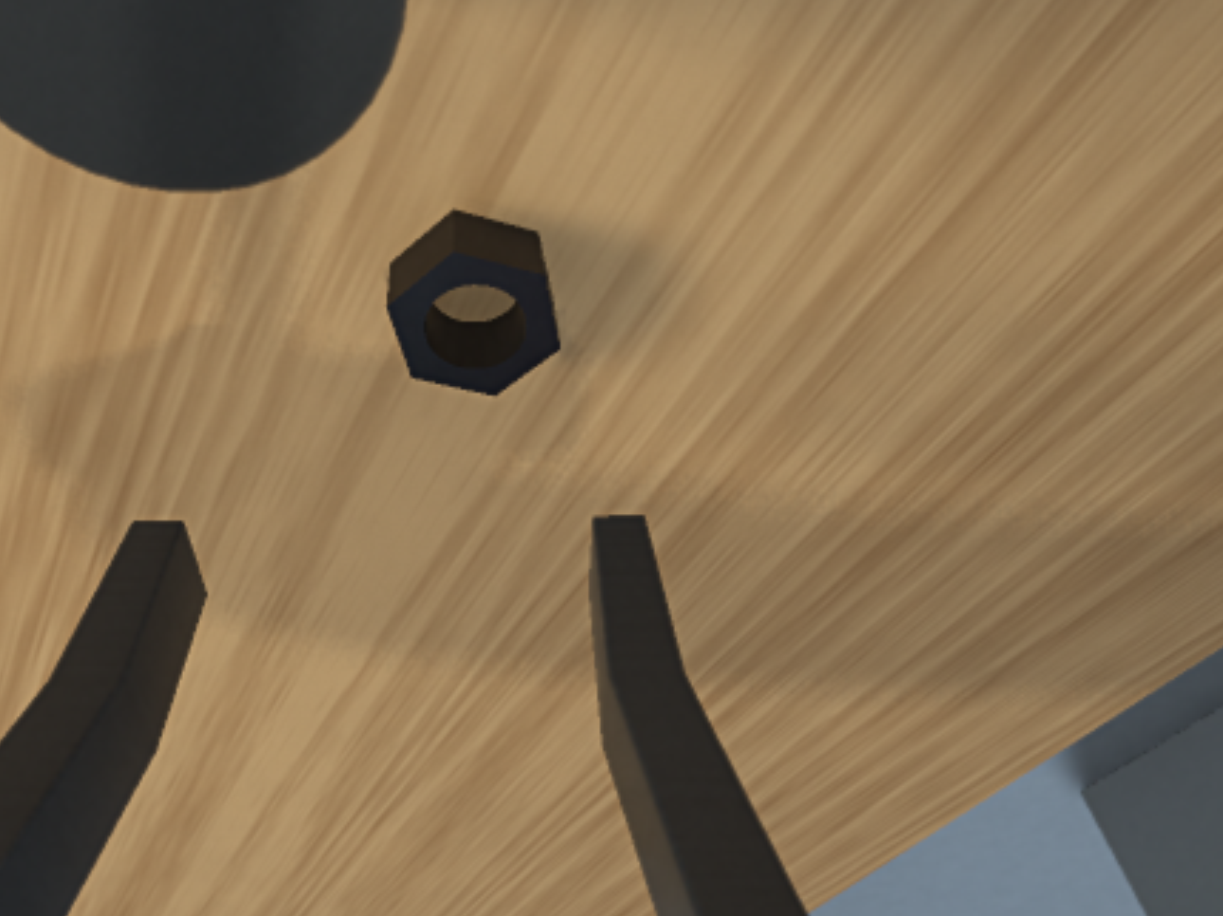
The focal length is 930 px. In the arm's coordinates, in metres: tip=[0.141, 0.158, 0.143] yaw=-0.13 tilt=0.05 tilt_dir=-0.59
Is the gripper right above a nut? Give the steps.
Nut: at (473, 342)
Where the gripper would land: (406, 349)
Offset right in the image ≈ 0.014 m
Offset up in the image ≈ -0.005 m
Image right, in the arm's axes = (cos(yaw), sin(yaw)) = (cos(-0.13), sin(-0.13)) = (0.992, -0.130)
Image up, in the arm's axes = (-sin(yaw), cos(yaw)) = (0.130, 0.992)
Move = offset right · image right + offset up · image up = 0.014 · (0.992, -0.130) + (-0.005) · (0.130, 0.992) = (0.013, -0.007) m
Goal = tip + move = (0.141, 0.158) + (0.013, -0.007) = (0.154, 0.151) m
Distance to move = √(0.013² + (-0.007)²) = 0.015 m
Lined up (within 0.02 m)? 0.015 < 0.02, so yes
